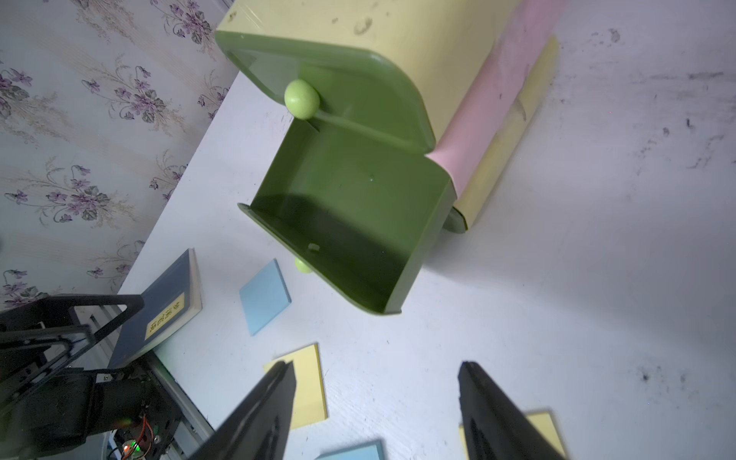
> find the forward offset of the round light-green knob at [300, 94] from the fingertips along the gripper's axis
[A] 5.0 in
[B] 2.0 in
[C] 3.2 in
A
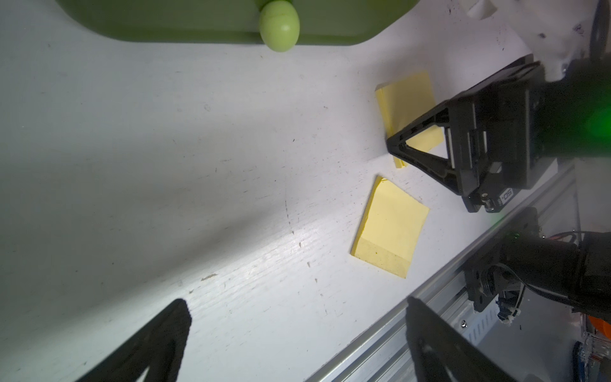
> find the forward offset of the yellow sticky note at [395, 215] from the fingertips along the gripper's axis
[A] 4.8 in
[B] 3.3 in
A
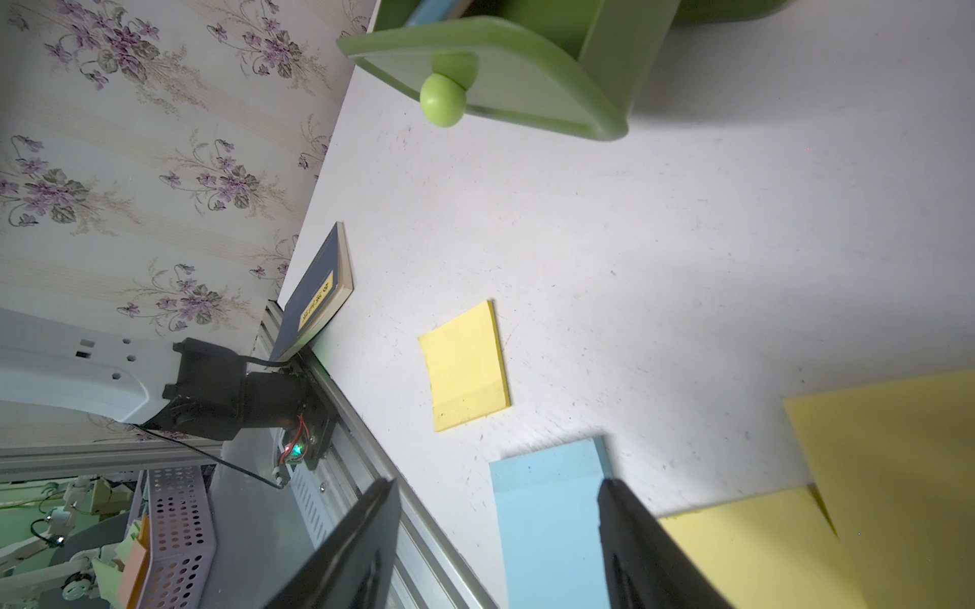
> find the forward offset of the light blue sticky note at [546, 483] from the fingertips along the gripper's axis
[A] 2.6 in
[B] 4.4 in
A
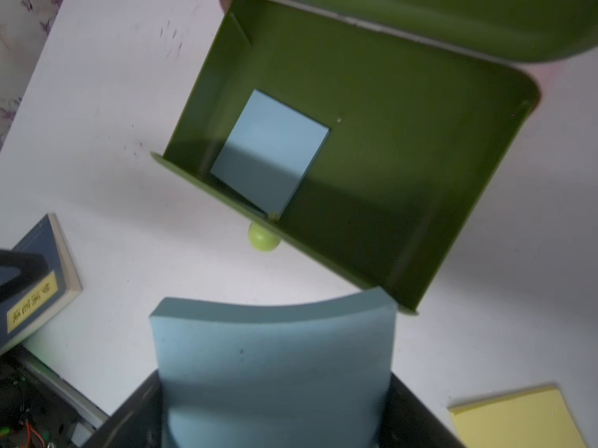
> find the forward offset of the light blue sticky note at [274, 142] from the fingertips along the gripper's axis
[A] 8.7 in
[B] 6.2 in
B
